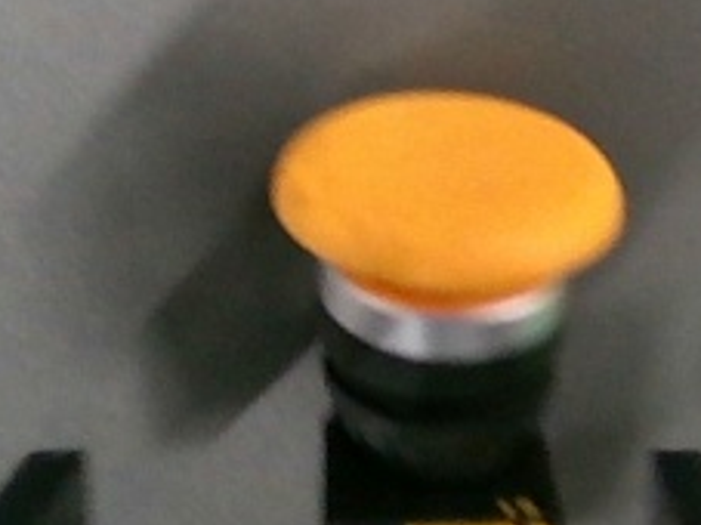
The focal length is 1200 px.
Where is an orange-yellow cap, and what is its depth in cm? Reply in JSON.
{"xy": [436, 196], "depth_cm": 13.2}
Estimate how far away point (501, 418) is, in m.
0.138
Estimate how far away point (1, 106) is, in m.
0.147
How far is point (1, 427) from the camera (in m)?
0.165
